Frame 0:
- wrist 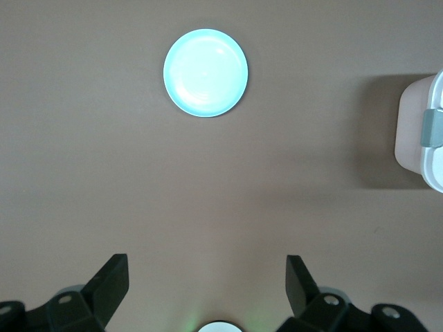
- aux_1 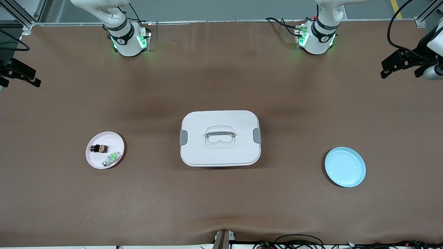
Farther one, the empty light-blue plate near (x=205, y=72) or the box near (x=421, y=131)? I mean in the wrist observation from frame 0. the empty light-blue plate
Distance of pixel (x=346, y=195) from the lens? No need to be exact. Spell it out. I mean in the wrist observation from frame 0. six hundred thirty-seven millimetres
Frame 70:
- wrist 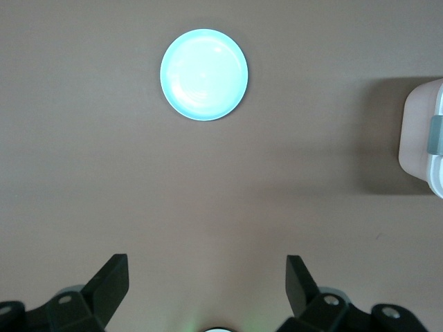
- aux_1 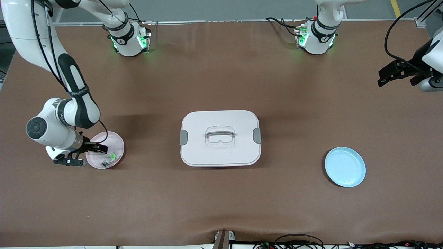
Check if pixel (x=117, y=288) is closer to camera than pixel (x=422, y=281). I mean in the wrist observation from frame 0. yes
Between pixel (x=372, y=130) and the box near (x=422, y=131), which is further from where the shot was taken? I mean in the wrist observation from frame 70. pixel (x=372, y=130)
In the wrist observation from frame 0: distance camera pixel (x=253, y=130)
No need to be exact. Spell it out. six hundred twenty-one millimetres
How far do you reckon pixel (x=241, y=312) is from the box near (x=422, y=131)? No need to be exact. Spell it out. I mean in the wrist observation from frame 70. five hundred eighty-two millimetres
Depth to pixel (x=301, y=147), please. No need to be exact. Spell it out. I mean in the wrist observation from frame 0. six hundred twenty-two millimetres
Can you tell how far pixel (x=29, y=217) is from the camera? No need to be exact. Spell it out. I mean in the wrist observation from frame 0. six hundred ninety millimetres
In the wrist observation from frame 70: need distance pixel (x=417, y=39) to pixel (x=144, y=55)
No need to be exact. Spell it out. five hundred sixty-nine millimetres
